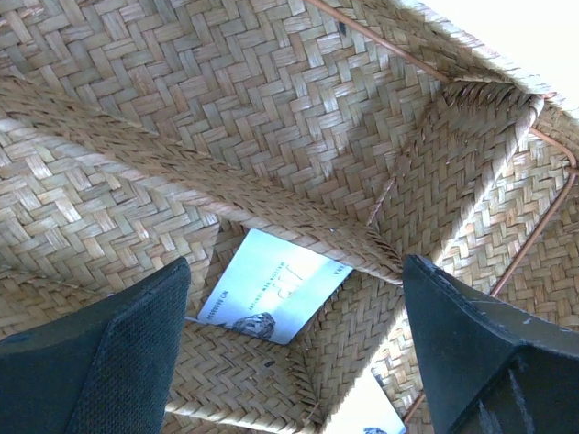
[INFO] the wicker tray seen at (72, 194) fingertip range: 4 inches
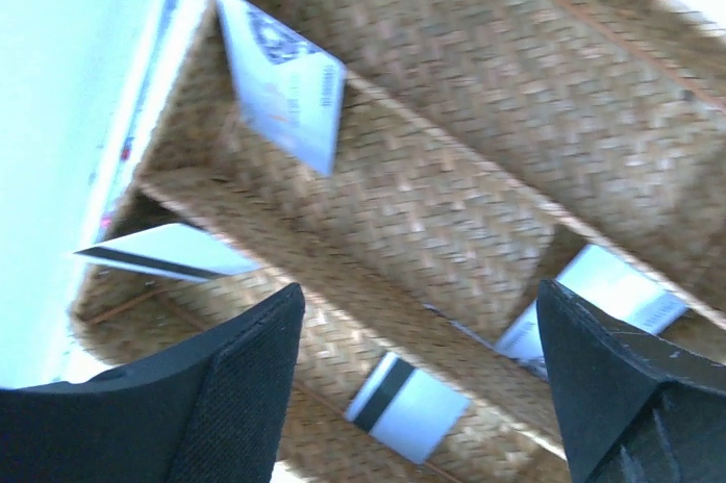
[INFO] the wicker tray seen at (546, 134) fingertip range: 5 inches
